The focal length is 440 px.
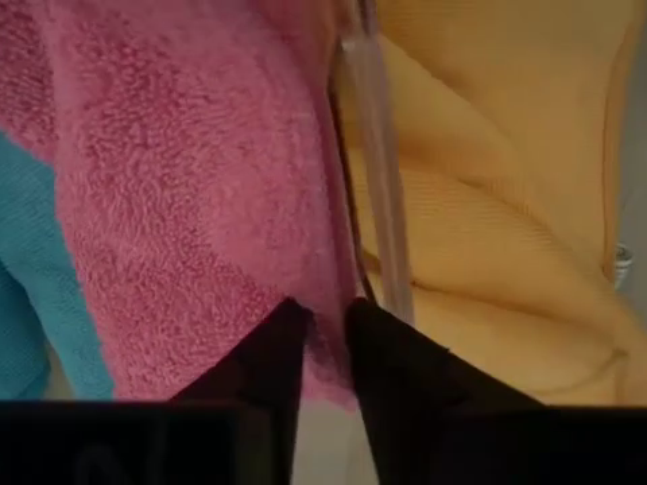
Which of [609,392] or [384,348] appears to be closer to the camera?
[384,348]

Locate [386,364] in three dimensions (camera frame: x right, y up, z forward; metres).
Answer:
(0.011, -0.023, 0.082)

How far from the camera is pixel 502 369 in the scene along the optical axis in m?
0.197

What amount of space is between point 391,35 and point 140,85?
0.078 metres

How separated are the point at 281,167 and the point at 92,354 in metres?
0.107

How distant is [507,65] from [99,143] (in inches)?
5.16

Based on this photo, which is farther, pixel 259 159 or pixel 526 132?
pixel 526 132

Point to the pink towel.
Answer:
(197, 189)

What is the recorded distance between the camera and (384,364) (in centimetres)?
8.2

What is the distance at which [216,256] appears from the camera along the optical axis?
0.108 metres

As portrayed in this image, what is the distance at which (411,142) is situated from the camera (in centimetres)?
15.5

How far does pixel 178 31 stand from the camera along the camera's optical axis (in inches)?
3.66

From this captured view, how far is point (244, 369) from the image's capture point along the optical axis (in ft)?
0.220

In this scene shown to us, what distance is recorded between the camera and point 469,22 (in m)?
0.139

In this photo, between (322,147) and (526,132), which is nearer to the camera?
(322,147)

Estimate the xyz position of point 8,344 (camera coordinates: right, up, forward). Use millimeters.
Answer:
(-125, -41, 164)

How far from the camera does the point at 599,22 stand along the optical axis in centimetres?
15.1

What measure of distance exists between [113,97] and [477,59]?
114mm
